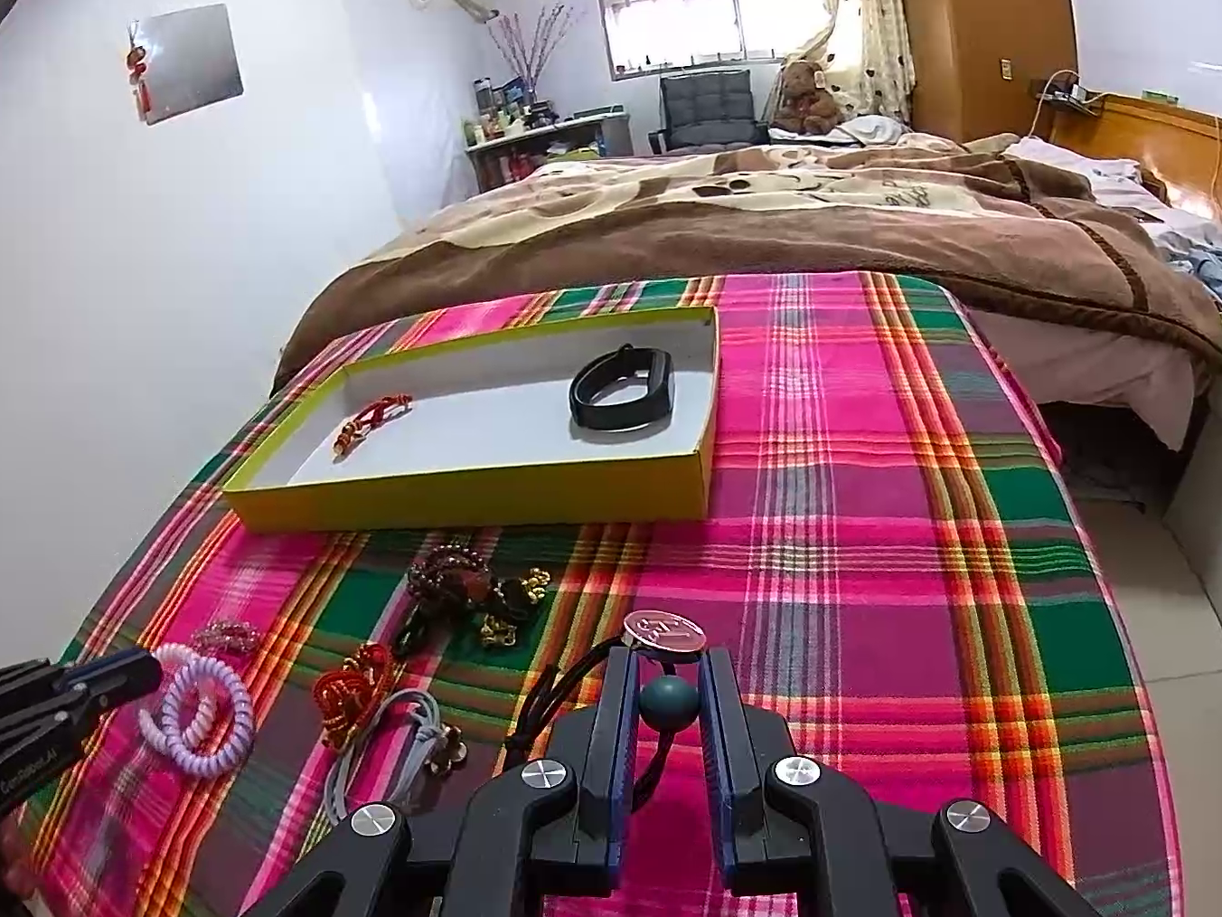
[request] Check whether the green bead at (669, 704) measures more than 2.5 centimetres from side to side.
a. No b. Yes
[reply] a.
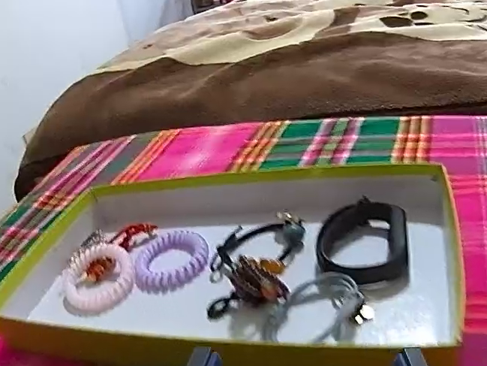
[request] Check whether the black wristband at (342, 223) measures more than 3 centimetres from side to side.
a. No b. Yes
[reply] b.
